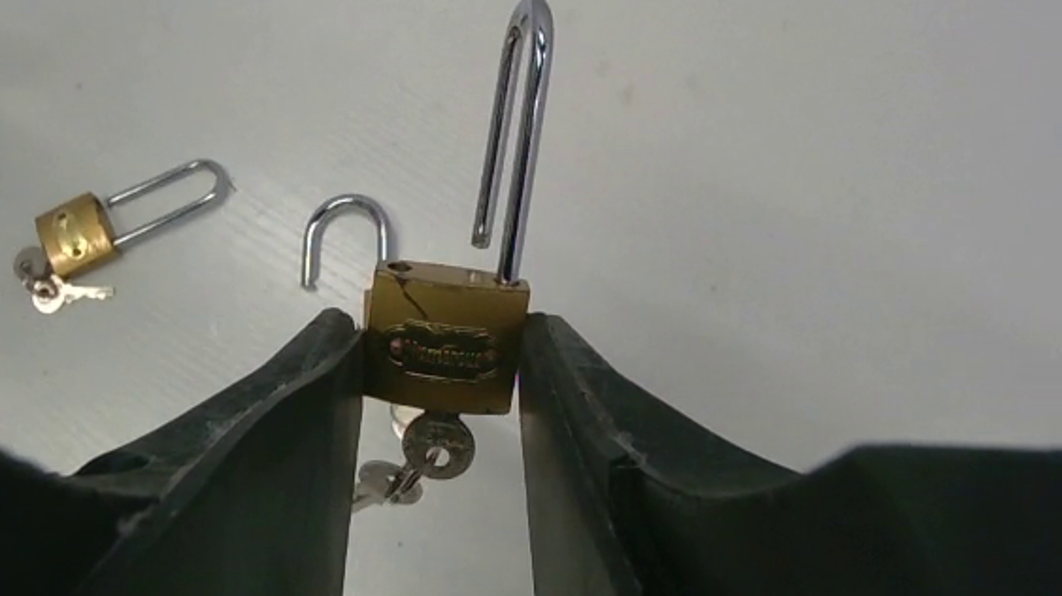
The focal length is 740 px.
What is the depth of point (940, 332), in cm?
30.0
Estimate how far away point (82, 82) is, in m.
0.339
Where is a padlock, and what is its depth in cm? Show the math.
Location: (78, 238)
Endpoints: (44, 253), (219, 165)
Apparent size = √((219 - 44)² + (253 - 165)²) = 196 px
True size ≈ 8.0 cm
Distance from the camera = focal length × true size / apparent size = 740 × 8.0 / 196 = 30.2 cm
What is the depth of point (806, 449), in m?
0.288
